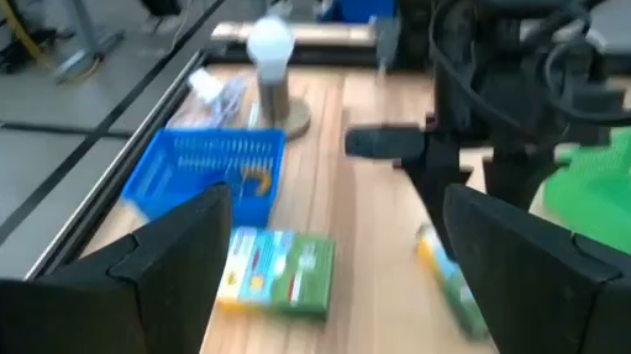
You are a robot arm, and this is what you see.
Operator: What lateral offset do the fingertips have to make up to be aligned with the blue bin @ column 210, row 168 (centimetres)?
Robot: 12.8 cm left
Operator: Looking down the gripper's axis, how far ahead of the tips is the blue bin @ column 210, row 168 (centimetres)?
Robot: 34.8 cm
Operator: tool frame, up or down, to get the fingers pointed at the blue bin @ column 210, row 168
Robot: down
